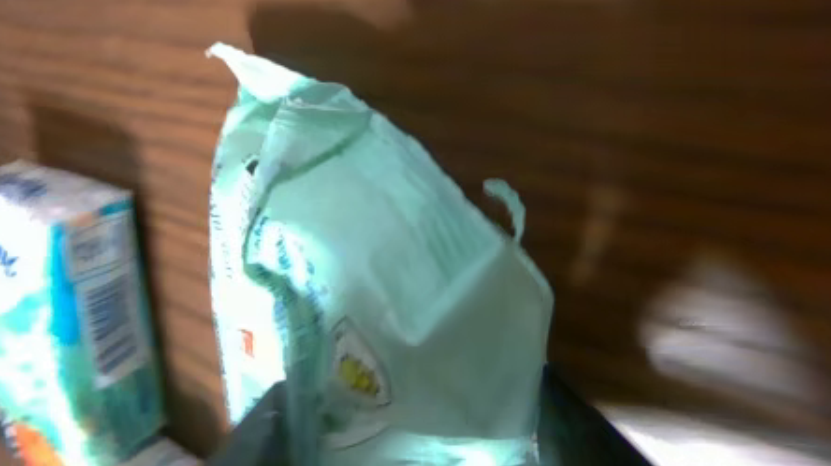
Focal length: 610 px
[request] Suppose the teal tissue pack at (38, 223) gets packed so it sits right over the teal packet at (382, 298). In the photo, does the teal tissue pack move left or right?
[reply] Right
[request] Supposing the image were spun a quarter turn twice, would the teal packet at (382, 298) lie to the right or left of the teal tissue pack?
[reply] Left
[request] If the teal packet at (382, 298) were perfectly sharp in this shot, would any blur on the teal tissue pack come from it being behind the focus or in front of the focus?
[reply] Behind the focus
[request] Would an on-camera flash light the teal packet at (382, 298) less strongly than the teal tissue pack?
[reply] No
